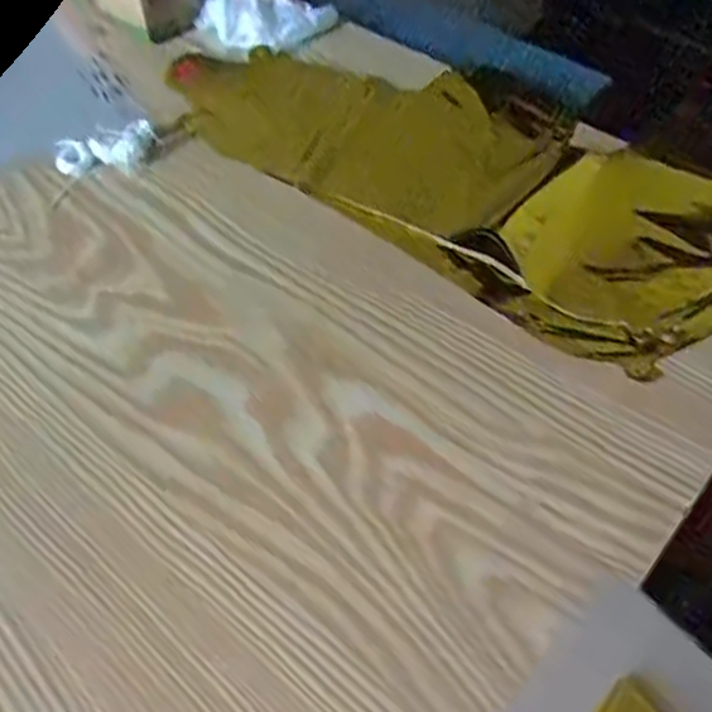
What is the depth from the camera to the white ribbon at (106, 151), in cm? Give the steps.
Edge pixels: (55, 165), (157, 138)
Actual span parallel to the image plane ≈ 7.1 cm
Apparent span = √((157 − 55)² + (165 − 138)²) = 106 px
Focal length ≈ 750 px
Depth = focal length × actual span / apparent span = 750 × 7.1 / 106 = 50.2 cm
